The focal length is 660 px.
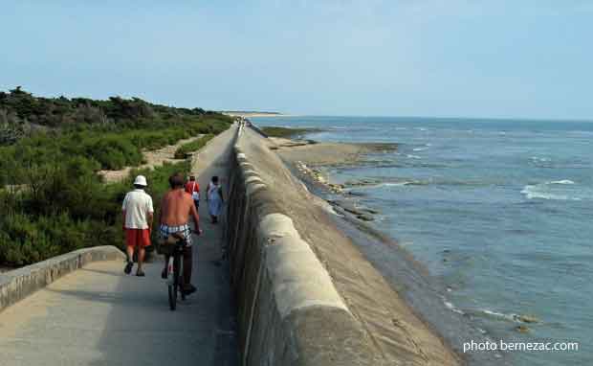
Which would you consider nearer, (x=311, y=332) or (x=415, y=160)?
(x=311, y=332)

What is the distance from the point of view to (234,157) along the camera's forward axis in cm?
2255

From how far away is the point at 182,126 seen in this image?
62.0 m

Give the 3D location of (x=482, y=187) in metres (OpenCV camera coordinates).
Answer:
(9.93, 0.23, 35.50)

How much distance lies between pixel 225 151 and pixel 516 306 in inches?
1068

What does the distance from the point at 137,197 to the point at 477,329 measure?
19.1 feet

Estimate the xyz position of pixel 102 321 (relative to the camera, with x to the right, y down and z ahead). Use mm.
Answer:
(-1994, 1423, 6844)

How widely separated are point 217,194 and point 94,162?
456 inches

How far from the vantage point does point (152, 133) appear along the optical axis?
43719mm

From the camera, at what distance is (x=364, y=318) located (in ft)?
23.9

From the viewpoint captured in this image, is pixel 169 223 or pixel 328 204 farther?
pixel 328 204

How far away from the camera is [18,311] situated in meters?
6.91

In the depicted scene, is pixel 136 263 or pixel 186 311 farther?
pixel 136 263

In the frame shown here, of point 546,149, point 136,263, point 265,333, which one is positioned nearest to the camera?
point 265,333

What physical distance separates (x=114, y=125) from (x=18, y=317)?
44.3 meters

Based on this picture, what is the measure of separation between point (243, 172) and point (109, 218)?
2799 mm

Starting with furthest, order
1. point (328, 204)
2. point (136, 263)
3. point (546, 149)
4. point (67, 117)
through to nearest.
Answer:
point (546, 149) > point (67, 117) > point (328, 204) > point (136, 263)

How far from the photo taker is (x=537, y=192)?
110 feet

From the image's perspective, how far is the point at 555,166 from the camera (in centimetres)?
5141

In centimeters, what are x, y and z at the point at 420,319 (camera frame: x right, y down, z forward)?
(200, 220, 1072)

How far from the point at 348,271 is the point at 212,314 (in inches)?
126

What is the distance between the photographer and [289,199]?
53.1ft

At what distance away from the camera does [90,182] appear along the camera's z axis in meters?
13.6
